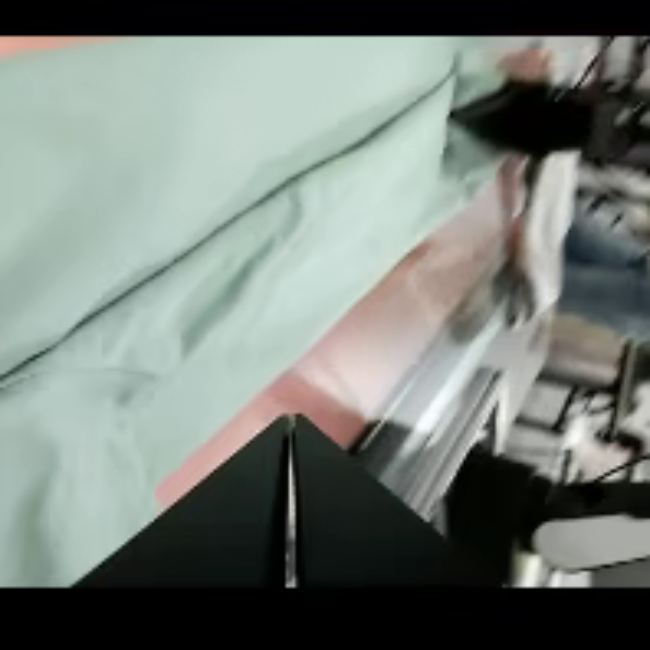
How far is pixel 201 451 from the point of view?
0.403m

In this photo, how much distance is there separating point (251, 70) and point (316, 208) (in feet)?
0.318

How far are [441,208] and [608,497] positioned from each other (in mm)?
358

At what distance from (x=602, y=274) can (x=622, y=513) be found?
160.9 centimetres

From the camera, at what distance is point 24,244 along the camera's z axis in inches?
9.75

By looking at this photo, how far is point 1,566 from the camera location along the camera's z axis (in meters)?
0.279

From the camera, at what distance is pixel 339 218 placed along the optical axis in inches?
17.50

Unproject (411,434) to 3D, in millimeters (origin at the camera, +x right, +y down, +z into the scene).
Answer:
(77, 98, 708)

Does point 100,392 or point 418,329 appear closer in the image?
point 100,392

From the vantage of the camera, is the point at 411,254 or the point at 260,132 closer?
the point at 260,132

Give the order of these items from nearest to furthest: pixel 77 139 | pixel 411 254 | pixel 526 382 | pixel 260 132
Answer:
pixel 77 139, pixel 260 132, pixel 411 254, pixel 526 382

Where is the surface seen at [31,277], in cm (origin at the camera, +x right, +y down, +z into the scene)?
(-9.6, -1.6, 25.3)

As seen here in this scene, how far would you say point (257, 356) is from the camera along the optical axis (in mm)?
409

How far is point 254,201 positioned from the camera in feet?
1.202

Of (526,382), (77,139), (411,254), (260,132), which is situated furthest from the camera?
(526,382)

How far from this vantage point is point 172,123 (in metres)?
0.296

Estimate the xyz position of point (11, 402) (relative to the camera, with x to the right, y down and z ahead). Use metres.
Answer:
(-0.105, 0.026, 0.260)

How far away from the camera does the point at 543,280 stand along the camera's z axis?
97.2cm

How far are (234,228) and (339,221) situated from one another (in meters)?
0.104

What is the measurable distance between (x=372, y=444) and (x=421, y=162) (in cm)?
24.0

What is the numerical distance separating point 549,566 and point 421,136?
0.469 m

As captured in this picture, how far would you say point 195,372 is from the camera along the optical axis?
1.177ft

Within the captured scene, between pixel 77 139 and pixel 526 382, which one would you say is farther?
pixel 526 382
